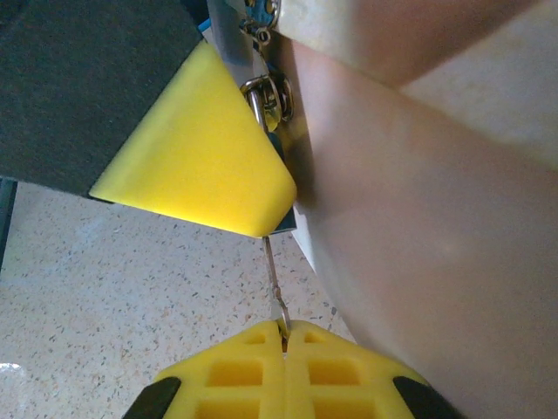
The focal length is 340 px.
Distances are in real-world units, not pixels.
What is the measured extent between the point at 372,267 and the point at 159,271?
0.700 ft

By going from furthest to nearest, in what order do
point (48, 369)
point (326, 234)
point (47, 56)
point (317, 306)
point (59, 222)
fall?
point (59, 222)
point (48, 369)
point (317, 306)
point (326, 234)
point (47, 56)

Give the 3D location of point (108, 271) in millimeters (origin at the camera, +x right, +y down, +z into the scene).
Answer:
(-141, 48, 279)

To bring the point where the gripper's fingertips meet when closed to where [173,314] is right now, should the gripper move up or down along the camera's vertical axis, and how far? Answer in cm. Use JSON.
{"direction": "down", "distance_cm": 3.2}

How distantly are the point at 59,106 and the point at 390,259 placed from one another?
0.07 meters

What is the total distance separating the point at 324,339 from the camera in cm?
8.0

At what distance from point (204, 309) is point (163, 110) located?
0.577ft

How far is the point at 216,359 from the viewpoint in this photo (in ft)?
0.23

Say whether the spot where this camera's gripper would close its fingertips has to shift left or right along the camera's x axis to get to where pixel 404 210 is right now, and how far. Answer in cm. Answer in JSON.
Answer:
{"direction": "right", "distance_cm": 2.0}

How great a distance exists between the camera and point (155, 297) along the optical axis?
0.786ft

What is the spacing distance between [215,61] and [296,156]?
0.04 metres

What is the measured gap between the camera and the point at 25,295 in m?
0.31

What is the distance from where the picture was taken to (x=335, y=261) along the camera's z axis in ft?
0.30

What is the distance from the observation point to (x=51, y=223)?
1.213ft

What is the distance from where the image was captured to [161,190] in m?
0.07

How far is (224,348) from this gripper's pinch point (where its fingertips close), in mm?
23

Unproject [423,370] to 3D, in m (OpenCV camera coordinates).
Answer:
(0.028, 0.031, 0.066)

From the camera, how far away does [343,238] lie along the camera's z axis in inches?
3.27

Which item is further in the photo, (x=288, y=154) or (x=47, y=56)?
(x=288, y=154)

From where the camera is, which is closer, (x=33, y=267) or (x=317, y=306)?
(x=317, y=306)

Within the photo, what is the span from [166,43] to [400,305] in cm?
6.6

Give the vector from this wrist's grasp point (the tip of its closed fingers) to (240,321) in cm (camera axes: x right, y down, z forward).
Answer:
(-2.5, 2.9, 10.7)

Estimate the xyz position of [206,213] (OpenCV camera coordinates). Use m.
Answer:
(-0.016, 0.000, 0.072)

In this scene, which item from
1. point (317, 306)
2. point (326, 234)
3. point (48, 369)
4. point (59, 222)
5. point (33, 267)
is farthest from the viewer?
point (59, 222)

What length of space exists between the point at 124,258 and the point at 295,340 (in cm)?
24.2

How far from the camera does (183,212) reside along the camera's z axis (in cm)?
6.9

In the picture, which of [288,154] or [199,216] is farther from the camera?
[288,154]
